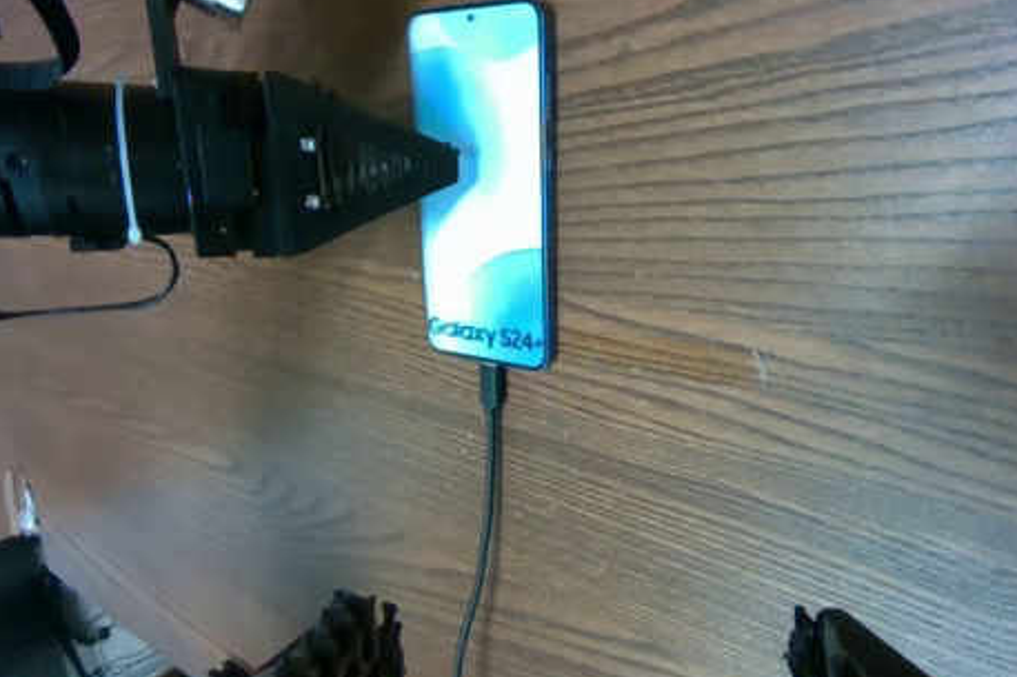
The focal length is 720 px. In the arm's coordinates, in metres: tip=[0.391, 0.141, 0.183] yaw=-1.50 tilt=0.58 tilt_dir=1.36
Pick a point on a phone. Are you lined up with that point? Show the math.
Phone: at (480, 45)
Spot straight below the gripper: (905, 351)
Gap right in the picture ≈ -0.183 m
Gap up in the picture ≈ 0.112 m
Picture right, in the arm's axes = (cos(yaw), sin(yaw)) = (cos(-1.50), sin(-1.50)) = (0.071, -0.997)
Picture up, in the arm's axes = (-sin(yaw), cos(yaw)) = (0.997, 0.071)
Move = gap right × picture right + gap up × picture up = -0.183 × (0.071, -0.997) + 0.112 × (0.997, 0.071) = (0.099, 0.190) m
New position = tip + move = (0.391, 0.141) + (0.099, 0.190) = (0.490, 0.331) m
Distance to move = √(0.099² + 0.190²) = 0.214 m
Lined up (within 0.02 m)? 0.214 ≥ 0.02, so no
